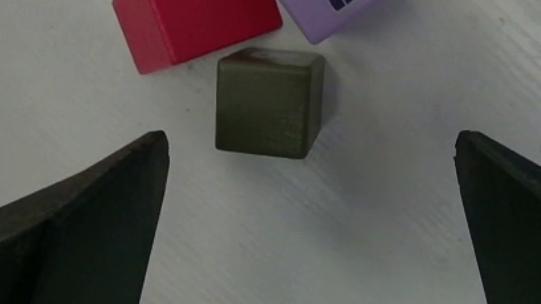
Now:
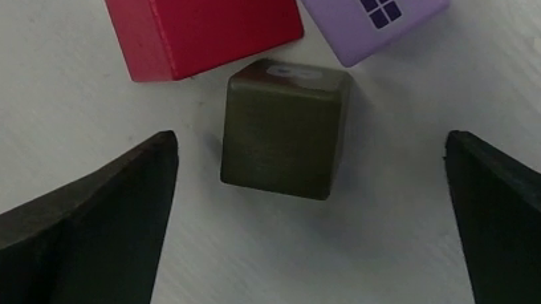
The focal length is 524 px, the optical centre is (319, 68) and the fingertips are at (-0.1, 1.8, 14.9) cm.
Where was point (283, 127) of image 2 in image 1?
[264, 99]
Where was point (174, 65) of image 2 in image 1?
[172, 52]
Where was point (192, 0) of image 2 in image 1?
out of view
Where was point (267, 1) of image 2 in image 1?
out of view
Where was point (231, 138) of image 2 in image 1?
[222, 112]
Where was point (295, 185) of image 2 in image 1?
[277, 147]
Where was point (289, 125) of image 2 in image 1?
[269, 96]
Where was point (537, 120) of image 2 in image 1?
[486, 86]
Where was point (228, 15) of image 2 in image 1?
[216, 9]
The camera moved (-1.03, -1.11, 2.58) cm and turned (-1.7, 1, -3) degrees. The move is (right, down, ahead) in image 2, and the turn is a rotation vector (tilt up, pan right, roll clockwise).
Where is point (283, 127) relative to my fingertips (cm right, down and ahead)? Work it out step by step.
In image 1: (264, 99)
Lens distortion: small
Without the rotation = (264, 99) rotated by (1.7, -1, 3) degrees = (254, 80)
Disparity in y = 80 - 127 = -47 px
Pixels from centre = 80 - 68 = 12 px
Depth = (focal length * move down - pixels from centre * move ahead) / disparity = (524 * (-1.11) - 12 * 2.58) / (-47) = (-581.64 - 30.96) / (-47) = -612.6 / (-47) = 13.0 cm
Right of the camera = (x - centre x) * depth / focal length = (283 - 319) * 13.0 / 524 = -0.9 cm
Down from the camera = (y - centre y) * depth / focal length = (127 - 68) * 13.0 / 524 = 1.5 cm
From the fingertips = (right, down, depth) - fingertips = (-0.9, 1.5, 13.0) - (-0.1, 1.8, 14.9) = (-0.8, -0.3, -1.9) cm
Between the fingers? maybe
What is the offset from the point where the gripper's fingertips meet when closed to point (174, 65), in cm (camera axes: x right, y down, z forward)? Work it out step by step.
In image 1: (172, 52)
Lens distortion: small
Without the rotation = (172, 52) rotated by (1.7, -1, 3) degrees = (163, 28)
Disparity in y = 28 - 65 = -37 px
Pixels from centre = 28 - 68 = -40 px
Depth = (focal length * move down - pixels from centre * move ahead) / disparity = (524 * (-1.11) - (-40) * 2.58) / (-37) = (-581.64 - (-103.2)) / (-37) = -478.44 / (-37) = 12.9 cm
Right of the camera = (x - centre x) * depth / focal length = (174 - 319) * 12.9 / 524 = -3.6 cm
Down from the camera = (y - centre y) * depth / focal length = (65 - 68) * 12.9 / 524 = -0.1 cm
From the fingertips = (right, down, depth) - fingertips = (-3.6, -0.1, 12.9) - (-0.1, 1.8, 14.9) = (-3.5, -1.9, -2.0) cm
Between the fingers? no
